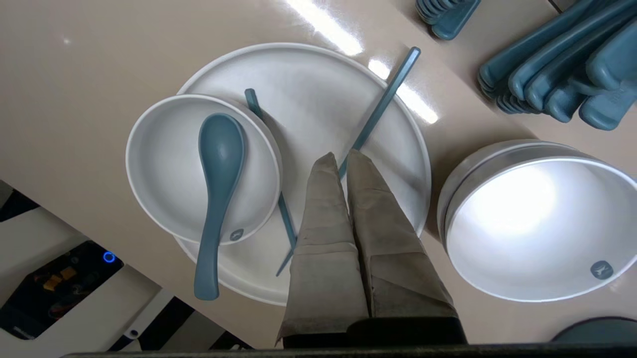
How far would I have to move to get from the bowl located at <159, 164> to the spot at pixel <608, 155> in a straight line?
around 0.370 metres
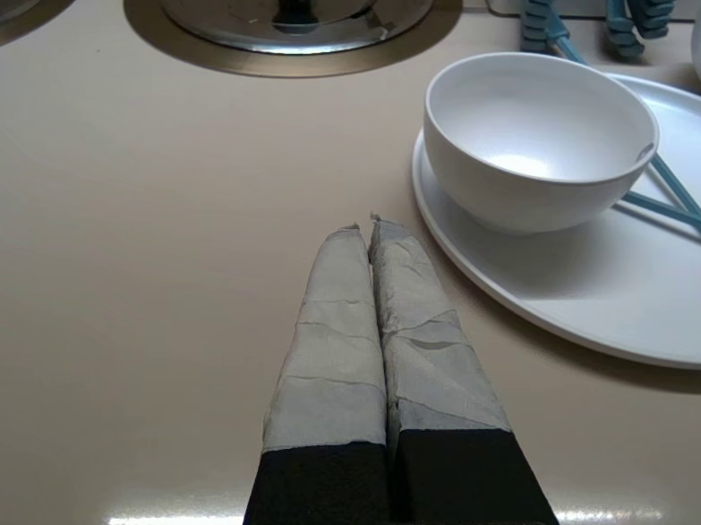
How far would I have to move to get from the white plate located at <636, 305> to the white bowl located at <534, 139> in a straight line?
around 0.110 metres
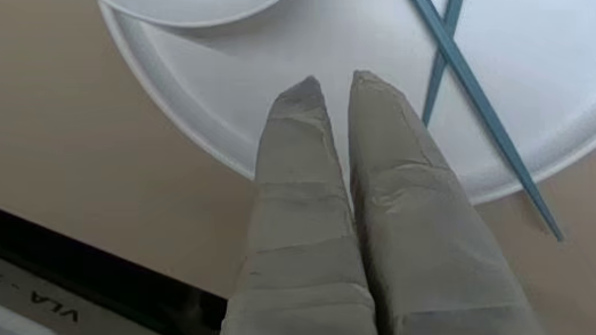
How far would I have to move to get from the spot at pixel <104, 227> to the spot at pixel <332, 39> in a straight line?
around 0.141 metres
